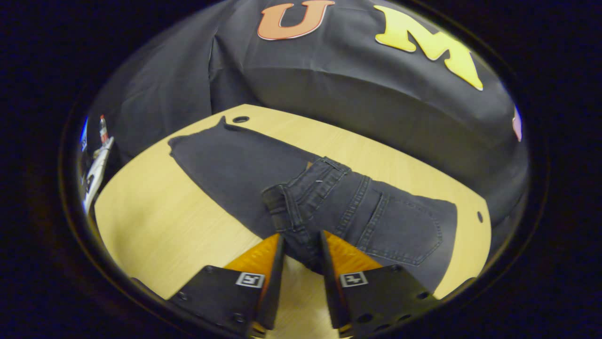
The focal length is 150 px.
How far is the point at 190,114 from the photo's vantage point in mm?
642

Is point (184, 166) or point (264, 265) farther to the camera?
point (184, 166)

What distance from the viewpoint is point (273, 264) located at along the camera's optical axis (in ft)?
0.261

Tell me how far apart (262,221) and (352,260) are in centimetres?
11.6

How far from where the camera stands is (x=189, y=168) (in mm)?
224

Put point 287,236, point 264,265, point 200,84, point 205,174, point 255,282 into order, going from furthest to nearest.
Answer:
point 200,84 > point 205,174 > point 287,236 > point 264,265 > point 255,282

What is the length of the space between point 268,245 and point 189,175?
0.215m

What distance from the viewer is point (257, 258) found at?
0.280ft

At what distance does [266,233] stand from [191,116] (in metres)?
0.906

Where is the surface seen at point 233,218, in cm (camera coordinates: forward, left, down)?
(17.2, 8.8, 6.6)

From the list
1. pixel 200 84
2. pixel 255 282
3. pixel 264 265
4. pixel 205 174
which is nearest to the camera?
pixel 255 282

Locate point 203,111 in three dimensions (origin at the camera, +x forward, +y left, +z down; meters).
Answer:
(0.639, 0.540, -0.381)

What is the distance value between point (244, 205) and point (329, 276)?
5.79 inches

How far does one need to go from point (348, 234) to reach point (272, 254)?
0.091 meters

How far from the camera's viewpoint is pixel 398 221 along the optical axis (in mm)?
167

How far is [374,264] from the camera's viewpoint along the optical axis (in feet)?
0.237

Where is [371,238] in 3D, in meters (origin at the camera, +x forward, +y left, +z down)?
(0.144, -0.079, 0.085)

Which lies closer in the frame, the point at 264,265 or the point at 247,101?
the point at 264,265

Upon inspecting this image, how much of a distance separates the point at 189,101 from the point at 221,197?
80.5 cm

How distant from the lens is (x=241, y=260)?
8.0 cm

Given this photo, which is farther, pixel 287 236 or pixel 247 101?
pixel 247 101

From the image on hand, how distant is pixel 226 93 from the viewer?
569 millimetres

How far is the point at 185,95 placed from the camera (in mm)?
542
